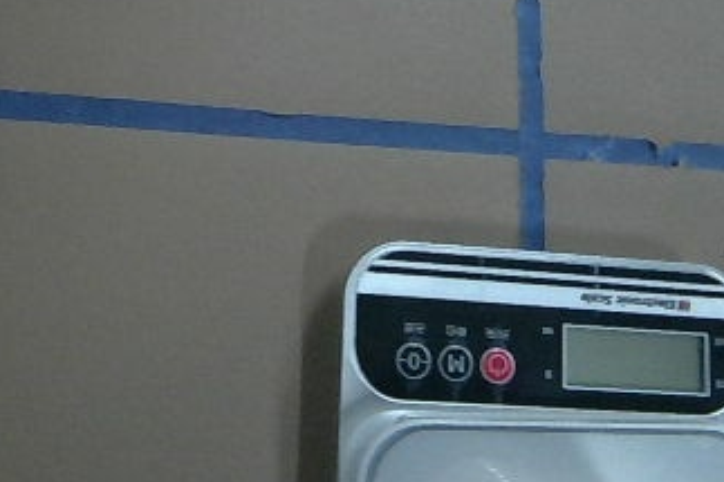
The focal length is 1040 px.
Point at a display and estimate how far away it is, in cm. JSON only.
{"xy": [608, 357], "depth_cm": 35.9}
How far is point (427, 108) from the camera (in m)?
0.383
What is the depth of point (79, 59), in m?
0.363
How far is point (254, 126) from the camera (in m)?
0.370
